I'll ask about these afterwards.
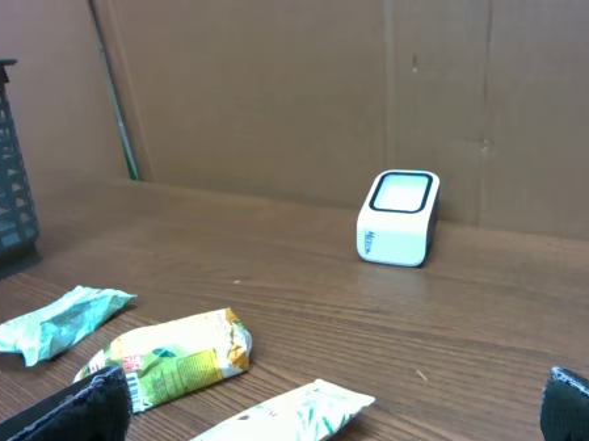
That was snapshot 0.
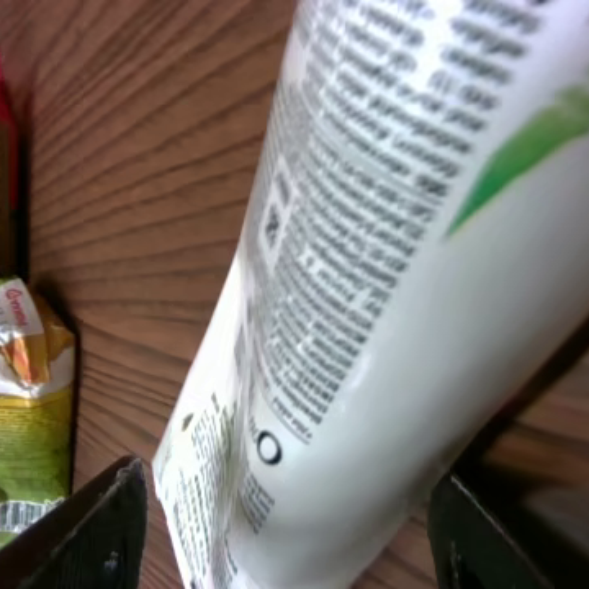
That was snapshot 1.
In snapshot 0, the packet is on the left.
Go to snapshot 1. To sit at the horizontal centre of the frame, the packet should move right.
